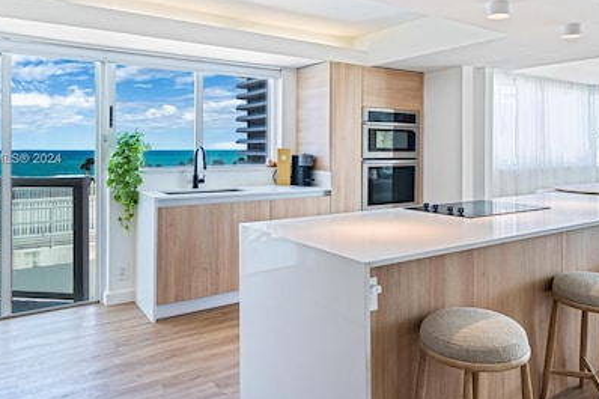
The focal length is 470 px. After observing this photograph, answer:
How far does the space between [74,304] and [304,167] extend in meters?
2.29

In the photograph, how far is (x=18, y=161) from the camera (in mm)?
3938

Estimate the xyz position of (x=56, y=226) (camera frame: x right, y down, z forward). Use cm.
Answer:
(-199, 20, 418)

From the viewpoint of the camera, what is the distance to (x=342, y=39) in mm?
4725

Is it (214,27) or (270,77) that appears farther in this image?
(270,77)

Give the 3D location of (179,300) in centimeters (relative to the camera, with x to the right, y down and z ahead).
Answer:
(-92, 78, 393)

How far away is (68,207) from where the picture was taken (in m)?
4.20

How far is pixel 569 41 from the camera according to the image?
342cm

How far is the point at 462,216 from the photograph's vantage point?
2597 mm

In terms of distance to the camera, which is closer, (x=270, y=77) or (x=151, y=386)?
(x=151, y=386)

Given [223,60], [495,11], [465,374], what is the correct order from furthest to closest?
[223,60] > [495,11] > [465,374]

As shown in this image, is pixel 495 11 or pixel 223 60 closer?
pixel 495 11

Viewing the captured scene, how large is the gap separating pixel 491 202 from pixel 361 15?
1938 millimetres

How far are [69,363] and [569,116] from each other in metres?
6.97

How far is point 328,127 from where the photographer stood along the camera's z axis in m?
4.45

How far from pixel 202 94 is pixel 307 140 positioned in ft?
3.66

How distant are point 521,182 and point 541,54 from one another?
253 centimetres

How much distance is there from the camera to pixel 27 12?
3.20 metres

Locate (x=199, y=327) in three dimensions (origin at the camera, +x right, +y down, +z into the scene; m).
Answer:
(-0.72, 0.93, 3.69)

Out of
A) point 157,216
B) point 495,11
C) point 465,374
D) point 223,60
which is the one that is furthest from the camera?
point 223,60

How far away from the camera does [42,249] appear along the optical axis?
413cm

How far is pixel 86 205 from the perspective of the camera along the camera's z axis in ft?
14.0

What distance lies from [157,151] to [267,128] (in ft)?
3.80
